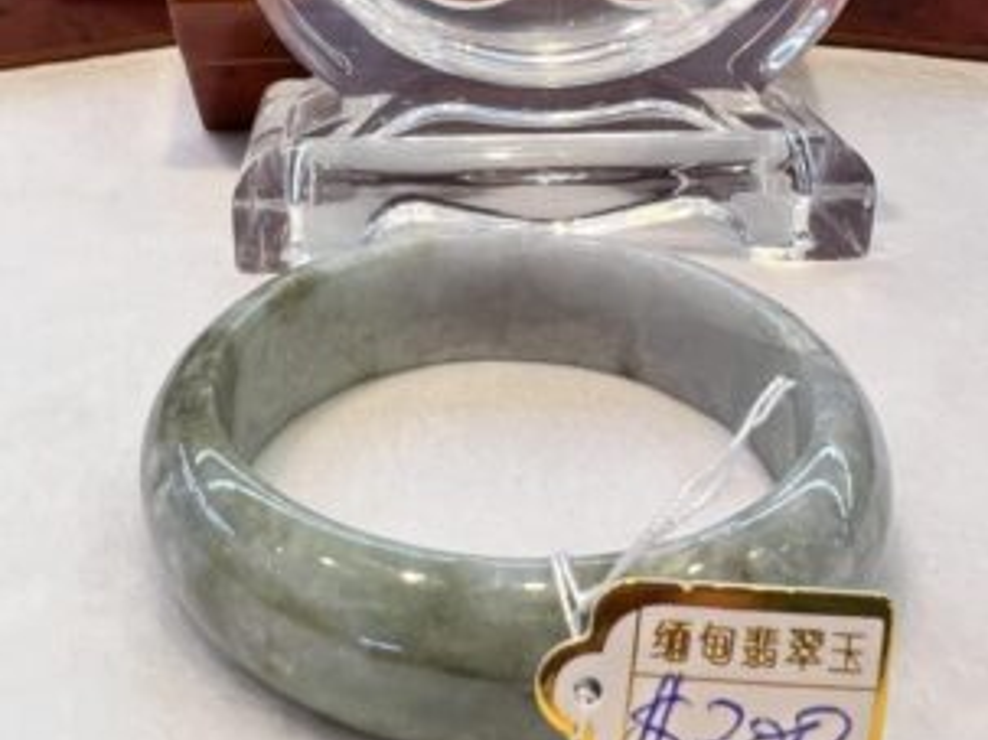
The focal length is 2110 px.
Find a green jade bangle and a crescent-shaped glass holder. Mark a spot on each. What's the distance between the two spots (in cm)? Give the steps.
Green jade bangle: at (477, 604), depth ≈ 19.0 cm
Crescent-shaped glass holder: at (555, 70), depth ≈ 30.3 cm
Difference in the image plane ≈ 5.9 cm
Depth difference = 30.3 - 19.0 = 11.3 cm
Distance = √(difference in the image plane² + depth difference²) = √(5.9² + 11.3²) = 12.7 cm
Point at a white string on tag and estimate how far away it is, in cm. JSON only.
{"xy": [670, 513], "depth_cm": 20.4}
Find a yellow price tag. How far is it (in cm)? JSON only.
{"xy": [725, 695], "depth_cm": 18.4}
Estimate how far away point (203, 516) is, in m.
0.200
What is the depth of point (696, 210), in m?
0.295
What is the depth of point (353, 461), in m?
0.234
